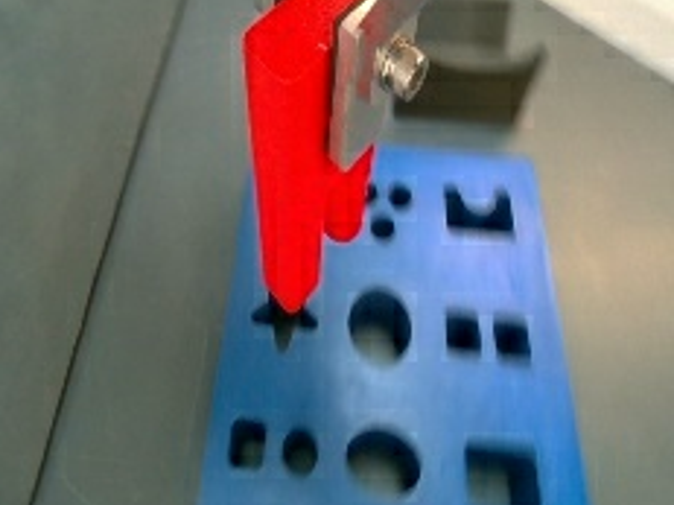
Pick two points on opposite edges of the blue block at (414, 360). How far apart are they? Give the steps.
Physical size ≈ 22.7 cm
Edge pixels: (220, 360), (564, 360)
Apparent size = 564 - 220 = 344 px
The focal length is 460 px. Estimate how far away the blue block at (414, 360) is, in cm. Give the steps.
Depth = focal length · physical size / apparent size = 460 · 22.7 / 344 = 30.4 cm
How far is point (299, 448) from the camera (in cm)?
30.6
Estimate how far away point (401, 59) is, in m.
0.12
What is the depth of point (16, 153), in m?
0.35
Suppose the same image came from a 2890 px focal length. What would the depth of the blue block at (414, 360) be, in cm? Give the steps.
Depth = focal length · physical size / apparent size = 2890 · 22.7 / 344 = 190.7 cm
